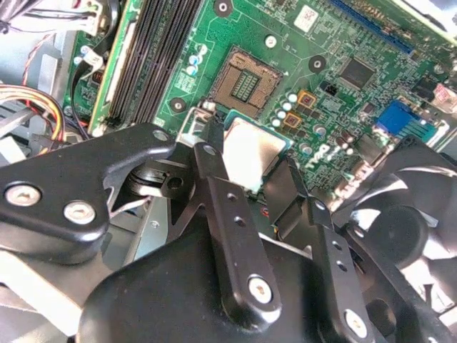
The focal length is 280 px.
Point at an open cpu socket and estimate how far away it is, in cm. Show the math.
Position in the image: (247, 85)
Edge pixels: (220, 70), (268, 98)
Size in the image = √((268 − 220)² + (98 − 70)²) = 56 px
Physical size ≈ 4.1 cm
Depth = focal length × physical size / size in the image = 280 × 4.1 / 56 = 20.5 cm
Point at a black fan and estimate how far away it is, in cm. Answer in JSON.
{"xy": [400, 221], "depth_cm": 15.3}
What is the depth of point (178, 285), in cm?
6.2
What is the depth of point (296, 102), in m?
0.210
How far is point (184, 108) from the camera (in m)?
0.220
